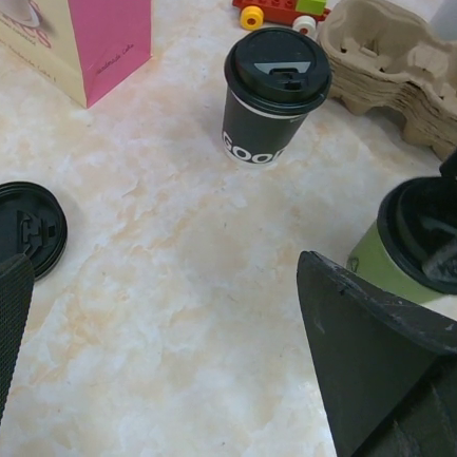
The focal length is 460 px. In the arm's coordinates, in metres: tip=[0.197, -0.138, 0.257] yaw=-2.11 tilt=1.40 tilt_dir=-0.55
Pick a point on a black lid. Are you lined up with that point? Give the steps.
Black lid: at (13, 222)
Where the gripper would land if it went straight down: (151, 386)
Gap right in the image ≈ -0.125 m
Gap up in the image ≈ 0.130 m
Image right, in the arm's axes = (cos(yaw), sin(yaw)) = (cos(-2.11), sin(-2.11)) = (-0.513, -0.858)
Image up, in the arm's axes = (-sin(yaw), cos(yaw)) = (0.858, -0.513)
Move = gap right × image right + gap up × image up = -0.125 × (-0.513, -0.858) + 0.130 × (0.858, -0.513) = (0.176, 0.041) m
New position = tip + move = (0.197, -0.138) + (0.176, 0.041) = (0.373, -0.097) m
Distance to move = √(0.176² + 0.041²) = 0.181 m
Lined up (within 0.02 m)? 0.181 ≥ 0.02, so no
